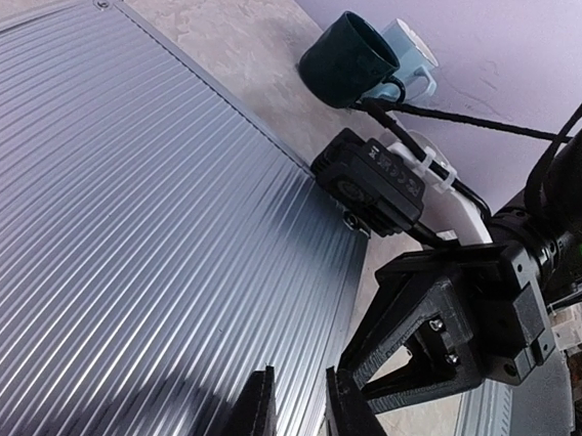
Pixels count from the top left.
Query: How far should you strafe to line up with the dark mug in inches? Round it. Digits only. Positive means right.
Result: 2
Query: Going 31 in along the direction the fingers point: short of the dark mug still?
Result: no
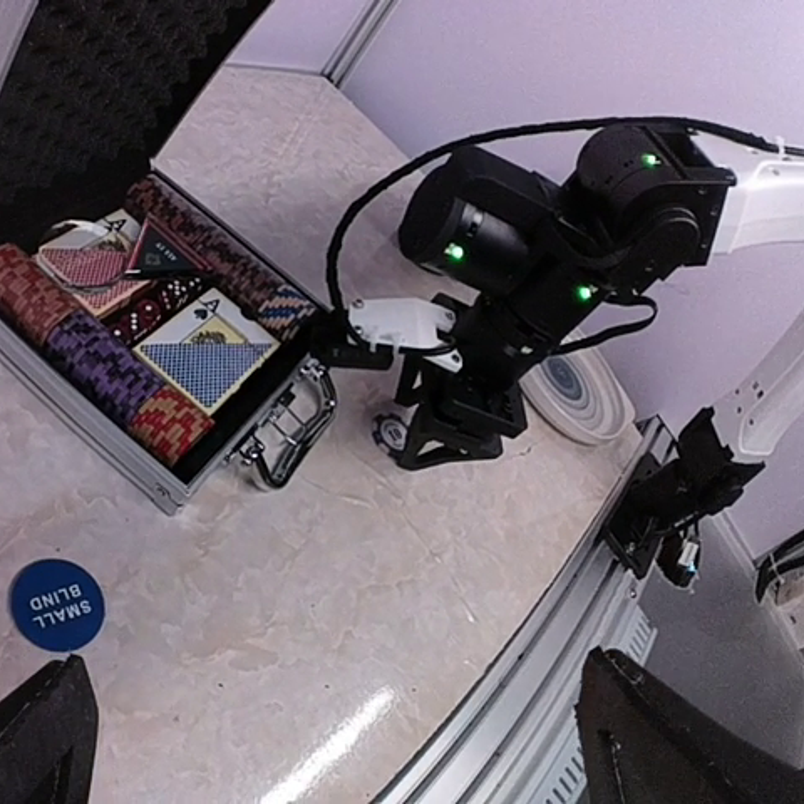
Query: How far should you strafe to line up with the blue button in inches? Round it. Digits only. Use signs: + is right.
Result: -5
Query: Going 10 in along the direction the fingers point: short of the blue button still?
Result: no
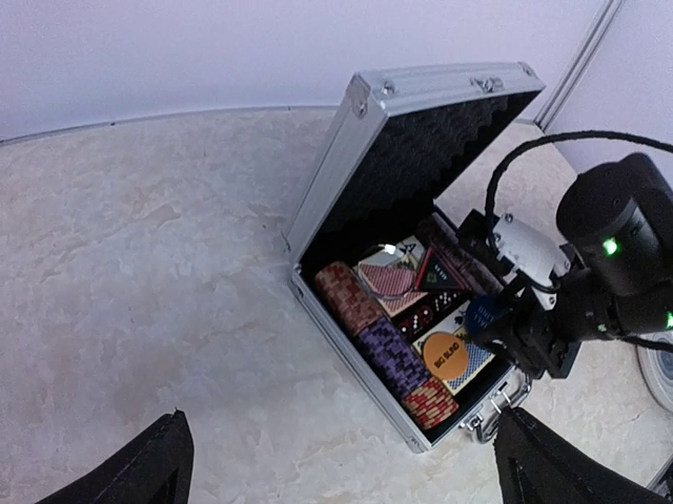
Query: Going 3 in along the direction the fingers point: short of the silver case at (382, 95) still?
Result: yes
